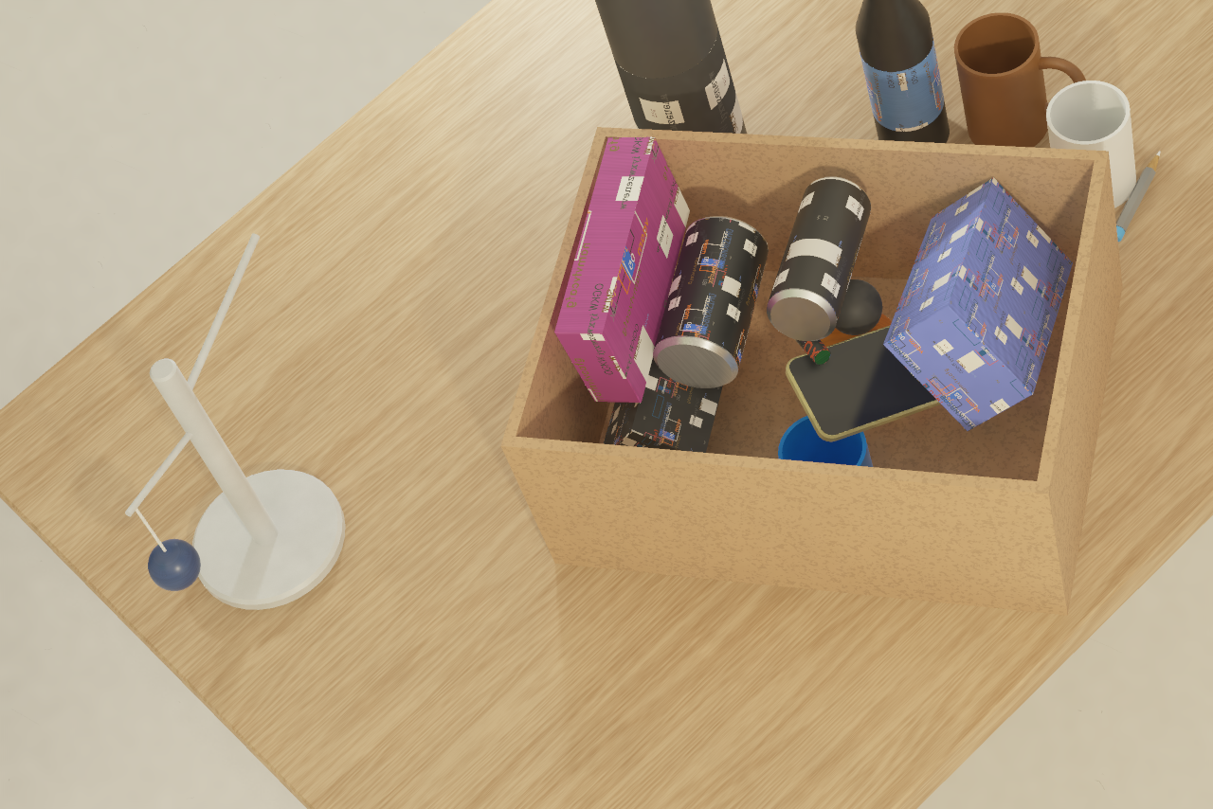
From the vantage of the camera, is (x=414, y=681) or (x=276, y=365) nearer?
(x=414, y=681)

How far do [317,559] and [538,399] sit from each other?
254mm

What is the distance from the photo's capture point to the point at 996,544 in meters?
1.883

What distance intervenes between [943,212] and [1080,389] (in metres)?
0.194

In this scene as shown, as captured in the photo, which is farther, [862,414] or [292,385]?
[292,385]

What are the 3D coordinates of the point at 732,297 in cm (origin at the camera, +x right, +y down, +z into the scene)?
(9.5, -8.1, 200.3)

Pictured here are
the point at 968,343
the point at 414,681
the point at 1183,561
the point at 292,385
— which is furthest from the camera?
the point at 1183,561

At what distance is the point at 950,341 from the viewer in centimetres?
189.3

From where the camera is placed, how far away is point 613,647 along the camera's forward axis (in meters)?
2.016

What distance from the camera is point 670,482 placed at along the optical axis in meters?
1.919

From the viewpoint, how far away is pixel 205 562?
2.127 metres

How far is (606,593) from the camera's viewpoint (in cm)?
204.4

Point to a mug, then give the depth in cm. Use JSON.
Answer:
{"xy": [1004, 80], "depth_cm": 211.9}

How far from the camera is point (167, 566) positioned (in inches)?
78.53

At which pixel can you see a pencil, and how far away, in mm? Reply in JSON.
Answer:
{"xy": [1136, 197], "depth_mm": 2131}

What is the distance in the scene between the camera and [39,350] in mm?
3398

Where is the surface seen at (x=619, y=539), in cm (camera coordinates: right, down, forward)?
(1.0, 10.3, 201.1)

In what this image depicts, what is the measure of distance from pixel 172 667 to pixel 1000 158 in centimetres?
75.7

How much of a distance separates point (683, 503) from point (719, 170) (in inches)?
11.56
